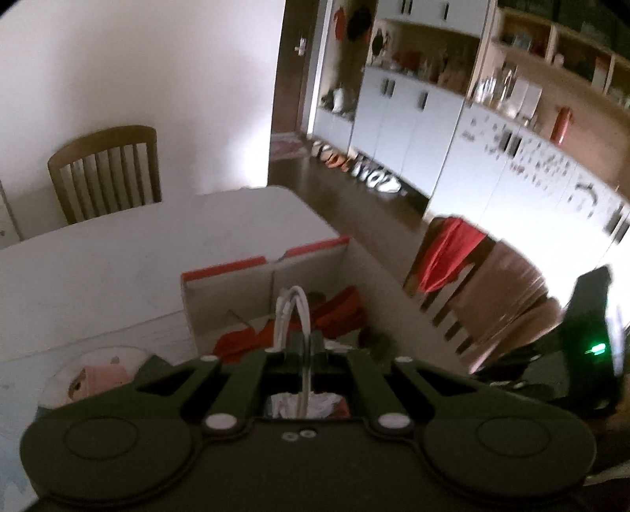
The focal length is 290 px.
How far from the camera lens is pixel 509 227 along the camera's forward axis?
4.798ft

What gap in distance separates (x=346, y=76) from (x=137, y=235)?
2.743 metres

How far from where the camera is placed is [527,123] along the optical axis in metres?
1.320

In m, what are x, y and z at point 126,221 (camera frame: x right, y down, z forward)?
(-0.349, -0.089, 0.478)

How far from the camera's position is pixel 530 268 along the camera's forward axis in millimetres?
478

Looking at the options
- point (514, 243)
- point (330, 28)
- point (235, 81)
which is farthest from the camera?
point (330, 28)

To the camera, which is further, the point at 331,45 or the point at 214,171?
the point at 331,45

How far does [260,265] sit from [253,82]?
3.575ft

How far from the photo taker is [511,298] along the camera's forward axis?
502mm

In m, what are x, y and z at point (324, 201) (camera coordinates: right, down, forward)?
(0.104, -0.467, 2.039)

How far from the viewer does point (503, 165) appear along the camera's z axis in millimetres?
1378

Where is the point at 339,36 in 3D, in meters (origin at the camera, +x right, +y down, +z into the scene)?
(0.289, -2.247, 2.186)

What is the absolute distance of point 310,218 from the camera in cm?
55.6

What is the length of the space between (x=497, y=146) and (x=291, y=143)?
1.975 meters

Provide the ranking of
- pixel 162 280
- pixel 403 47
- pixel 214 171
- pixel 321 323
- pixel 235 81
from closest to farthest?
1. pixel 321 323
2. pixel 162 280
3. pixel 235 81
4. pixel 214 171
5. pixel 403 47

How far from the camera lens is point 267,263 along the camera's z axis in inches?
12.31

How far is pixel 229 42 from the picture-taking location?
86.9 centimetres

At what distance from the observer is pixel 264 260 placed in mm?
309

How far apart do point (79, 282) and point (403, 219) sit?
199.9cm

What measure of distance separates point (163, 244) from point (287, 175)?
195.8 centimetres

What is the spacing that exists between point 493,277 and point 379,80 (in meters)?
2.069

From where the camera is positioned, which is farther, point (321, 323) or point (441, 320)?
point (441, 320)

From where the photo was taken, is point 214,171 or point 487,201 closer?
point 214,171
